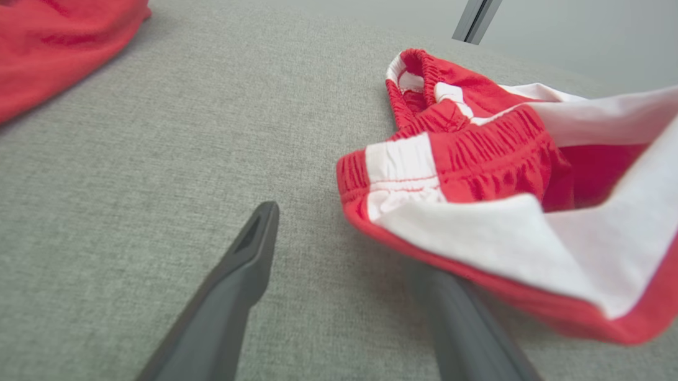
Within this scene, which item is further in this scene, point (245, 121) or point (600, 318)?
point (245, 121)

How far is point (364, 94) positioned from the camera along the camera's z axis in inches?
8.31

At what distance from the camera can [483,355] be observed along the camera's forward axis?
0.056m

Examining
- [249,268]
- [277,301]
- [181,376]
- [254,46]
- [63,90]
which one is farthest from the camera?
[254,46]

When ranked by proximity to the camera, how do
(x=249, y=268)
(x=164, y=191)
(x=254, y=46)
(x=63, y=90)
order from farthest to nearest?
(x=254, y=46), (x=63, y=90), (x=164, y=191), (x=249, y=268)

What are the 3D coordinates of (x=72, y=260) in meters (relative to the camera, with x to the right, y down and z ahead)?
(-0.098, 0.026, 0.111)

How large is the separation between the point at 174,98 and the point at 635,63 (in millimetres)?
924

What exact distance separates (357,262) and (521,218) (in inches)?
2.81

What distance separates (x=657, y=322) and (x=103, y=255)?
0.172 m

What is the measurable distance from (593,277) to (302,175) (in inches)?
4.66

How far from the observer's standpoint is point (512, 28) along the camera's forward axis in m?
0.628

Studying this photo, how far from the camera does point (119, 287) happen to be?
0.108m

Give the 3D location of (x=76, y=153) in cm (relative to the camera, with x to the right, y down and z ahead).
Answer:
(-12.2, -1.7, 14.0)

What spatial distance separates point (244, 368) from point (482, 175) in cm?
10.0

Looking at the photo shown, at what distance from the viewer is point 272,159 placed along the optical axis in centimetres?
15.6

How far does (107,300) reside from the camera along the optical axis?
0.346ft

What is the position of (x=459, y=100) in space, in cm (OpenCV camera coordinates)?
(7.0, -5.2, 17.4)

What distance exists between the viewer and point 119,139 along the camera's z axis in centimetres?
14.9

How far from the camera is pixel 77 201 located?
0.411 feet

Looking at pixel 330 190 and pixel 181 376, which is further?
pixel 330 190

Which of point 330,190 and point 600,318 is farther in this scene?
point 330,190

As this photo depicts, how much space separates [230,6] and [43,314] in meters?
0.279

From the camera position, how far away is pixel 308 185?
150 millimetres
